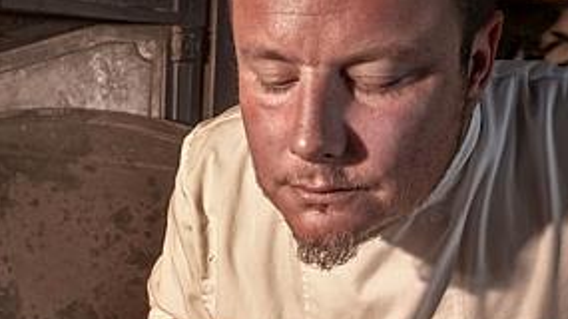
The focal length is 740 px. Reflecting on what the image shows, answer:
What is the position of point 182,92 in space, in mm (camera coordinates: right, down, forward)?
(-314, -205, 2289)

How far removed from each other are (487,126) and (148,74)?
122cm

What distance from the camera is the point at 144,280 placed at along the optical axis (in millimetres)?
1937

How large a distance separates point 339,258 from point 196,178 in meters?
0.48

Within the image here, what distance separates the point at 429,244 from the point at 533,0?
2.64m

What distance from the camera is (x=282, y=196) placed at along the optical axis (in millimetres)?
1023

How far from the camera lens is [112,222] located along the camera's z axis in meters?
1.93

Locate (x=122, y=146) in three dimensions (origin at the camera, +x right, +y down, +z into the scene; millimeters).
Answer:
(-420, -36, 1908)

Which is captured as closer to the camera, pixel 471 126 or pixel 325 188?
pixel 325 188

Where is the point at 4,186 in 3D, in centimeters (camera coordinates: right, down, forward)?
(-80, 7, 204)

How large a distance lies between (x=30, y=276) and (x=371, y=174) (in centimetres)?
138

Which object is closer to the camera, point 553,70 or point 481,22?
point 481,22

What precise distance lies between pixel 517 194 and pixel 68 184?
1160 millimetres

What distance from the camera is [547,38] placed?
3.96 meters

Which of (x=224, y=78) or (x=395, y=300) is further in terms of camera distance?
(x=224, y=78)

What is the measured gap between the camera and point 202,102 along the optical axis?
2442mm

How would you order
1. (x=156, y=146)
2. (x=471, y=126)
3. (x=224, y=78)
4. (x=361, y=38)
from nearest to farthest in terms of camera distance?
(x=361, y=38) < (x=471, y=126) < (x=156, y=146) < (x=224, y=78)

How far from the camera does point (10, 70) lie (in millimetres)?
2190

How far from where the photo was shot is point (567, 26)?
13.1 feet

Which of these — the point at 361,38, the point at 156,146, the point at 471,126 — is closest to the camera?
the point at 361,38

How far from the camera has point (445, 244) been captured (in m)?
1.25

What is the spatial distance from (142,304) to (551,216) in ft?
3.59

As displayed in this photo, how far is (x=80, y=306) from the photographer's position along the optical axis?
78.7 inches
